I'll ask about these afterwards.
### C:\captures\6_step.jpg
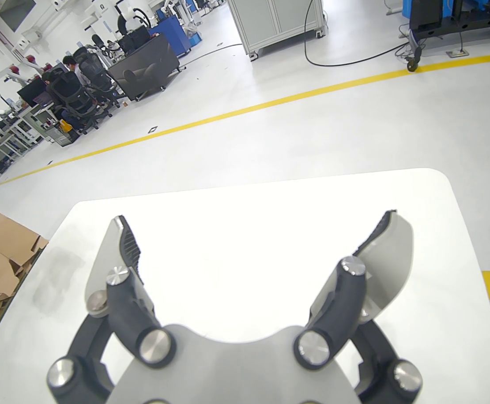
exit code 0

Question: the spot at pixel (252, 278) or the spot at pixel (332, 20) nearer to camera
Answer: spot at pixel (252, 278)

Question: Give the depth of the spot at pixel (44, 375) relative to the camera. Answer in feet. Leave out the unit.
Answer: 1.2

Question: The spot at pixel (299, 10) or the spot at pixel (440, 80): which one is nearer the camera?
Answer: spot at pixel (440, 80)

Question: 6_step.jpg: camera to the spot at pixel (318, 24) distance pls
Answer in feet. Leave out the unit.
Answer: 6.9

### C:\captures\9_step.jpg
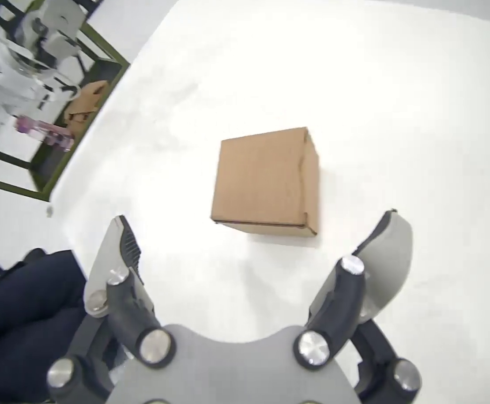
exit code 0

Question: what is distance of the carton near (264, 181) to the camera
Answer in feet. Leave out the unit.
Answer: 0.6

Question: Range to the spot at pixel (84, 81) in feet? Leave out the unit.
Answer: 2.9

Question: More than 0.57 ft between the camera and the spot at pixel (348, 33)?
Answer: Yes.

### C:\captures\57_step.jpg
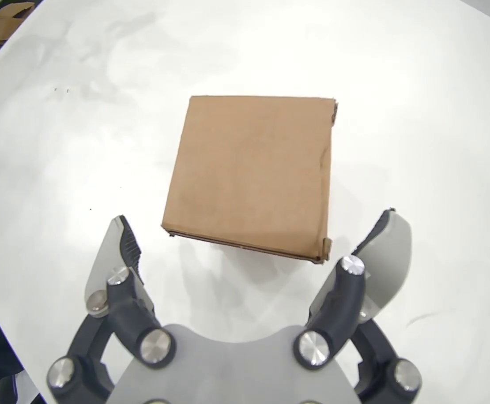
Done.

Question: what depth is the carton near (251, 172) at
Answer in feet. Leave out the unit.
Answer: 0.4

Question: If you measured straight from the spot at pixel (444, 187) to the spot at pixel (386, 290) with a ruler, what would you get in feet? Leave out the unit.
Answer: 0.5

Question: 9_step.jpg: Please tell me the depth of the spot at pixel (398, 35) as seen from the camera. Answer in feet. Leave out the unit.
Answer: 0.8

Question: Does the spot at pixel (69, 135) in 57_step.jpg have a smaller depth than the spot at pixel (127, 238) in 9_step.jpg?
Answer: No.

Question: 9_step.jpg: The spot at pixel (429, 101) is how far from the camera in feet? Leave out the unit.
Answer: 0.7

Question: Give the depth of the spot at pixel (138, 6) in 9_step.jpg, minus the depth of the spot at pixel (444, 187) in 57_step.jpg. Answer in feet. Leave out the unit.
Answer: 5.6

